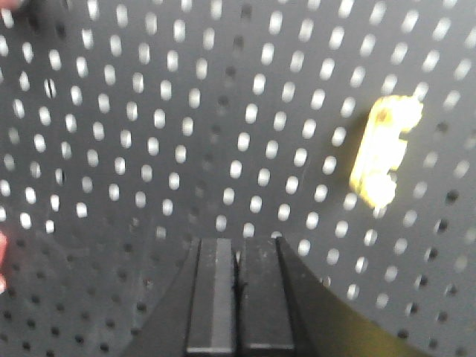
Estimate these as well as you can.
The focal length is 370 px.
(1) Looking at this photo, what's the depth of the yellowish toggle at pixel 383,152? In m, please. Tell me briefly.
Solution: The yellowish toggle at pixel 383,152 is at a depth of 0.19 m.
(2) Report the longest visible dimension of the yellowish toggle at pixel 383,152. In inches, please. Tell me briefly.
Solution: Tip to tip, the yellowish toggle at pixel 383,152 measures about 2 in.
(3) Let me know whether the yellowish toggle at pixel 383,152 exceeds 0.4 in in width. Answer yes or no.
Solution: Yes
